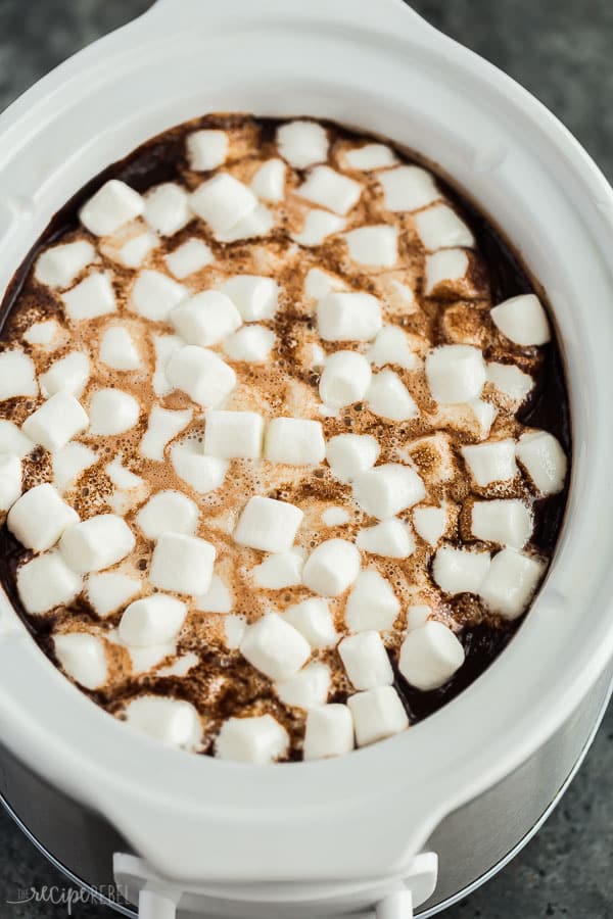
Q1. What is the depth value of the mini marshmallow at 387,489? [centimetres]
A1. Approx. 36.8cm.

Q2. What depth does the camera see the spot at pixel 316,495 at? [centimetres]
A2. Approx. 37.4cm.

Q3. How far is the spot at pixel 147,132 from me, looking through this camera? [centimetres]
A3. Approx. 40.8cm.

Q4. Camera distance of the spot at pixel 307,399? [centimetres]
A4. Approx. 38.4cm.

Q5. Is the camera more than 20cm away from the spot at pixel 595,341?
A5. Yes.

